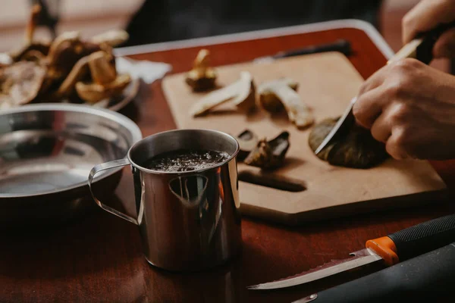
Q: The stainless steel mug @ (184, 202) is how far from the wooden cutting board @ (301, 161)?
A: about 204 millimetres
